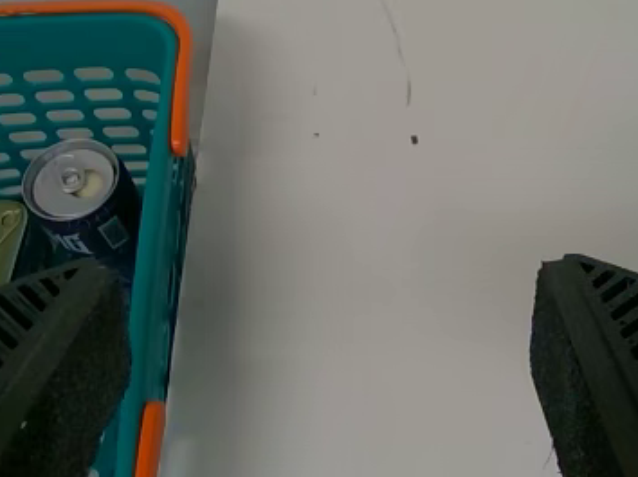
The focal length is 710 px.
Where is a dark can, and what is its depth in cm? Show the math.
Position in the image: (78, 189)
Endpoints: (49, 234), (130, 176)
Size in pixels = sqrt((130 - 49)^2 + (234 - 176)^2) = 100 px
True size: about 5.3 cm
Distance = focal length * true size / size in pixels = 710 * 5.3 / 100 = 37.6 cm
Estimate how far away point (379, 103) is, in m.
0.43
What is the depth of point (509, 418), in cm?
33.8
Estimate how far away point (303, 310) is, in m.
0.37
